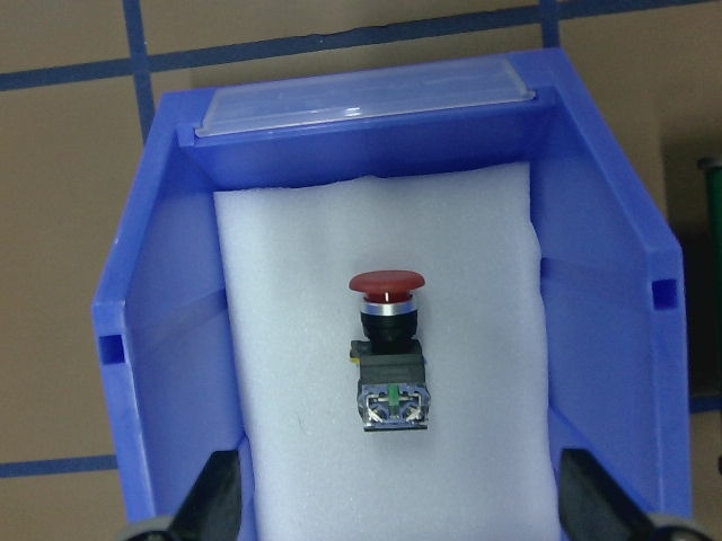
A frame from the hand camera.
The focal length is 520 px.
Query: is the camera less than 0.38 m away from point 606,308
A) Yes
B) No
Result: A) Yes
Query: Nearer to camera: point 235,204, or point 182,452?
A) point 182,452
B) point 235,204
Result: A) point 182,452
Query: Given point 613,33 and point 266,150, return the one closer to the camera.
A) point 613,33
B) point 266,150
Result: B) point 266,150
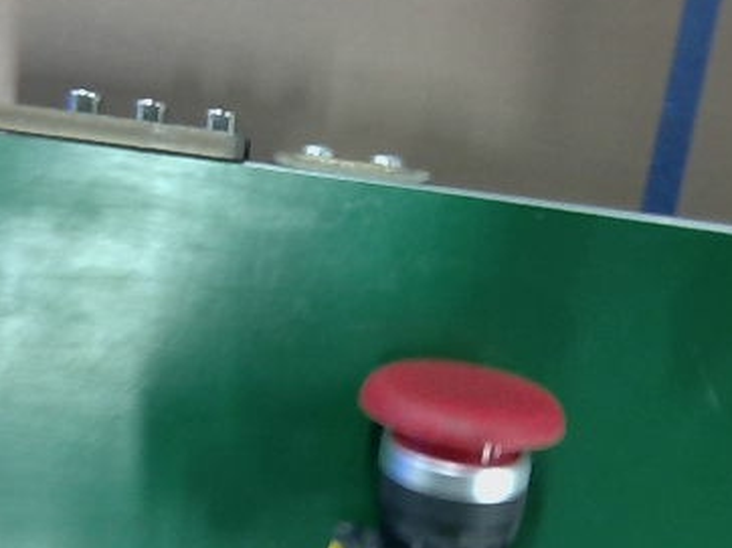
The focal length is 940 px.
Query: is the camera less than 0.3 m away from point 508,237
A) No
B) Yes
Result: B) Yes
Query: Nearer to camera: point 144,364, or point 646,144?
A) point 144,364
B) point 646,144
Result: A) point 144,364
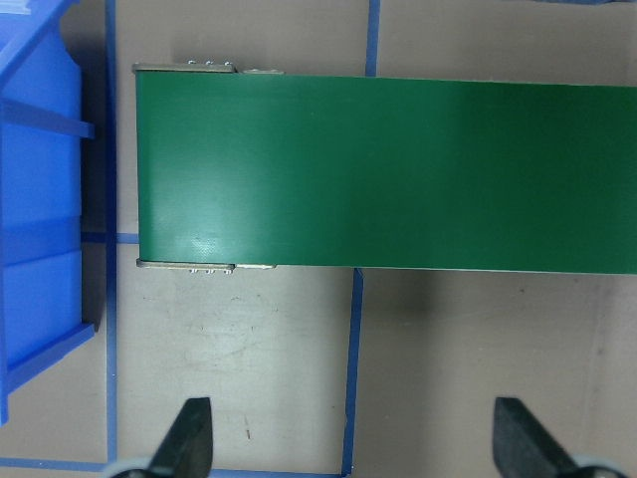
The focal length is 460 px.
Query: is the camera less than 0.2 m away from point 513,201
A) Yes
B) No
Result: B) No
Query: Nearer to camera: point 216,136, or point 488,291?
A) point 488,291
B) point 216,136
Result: B) point 216,136
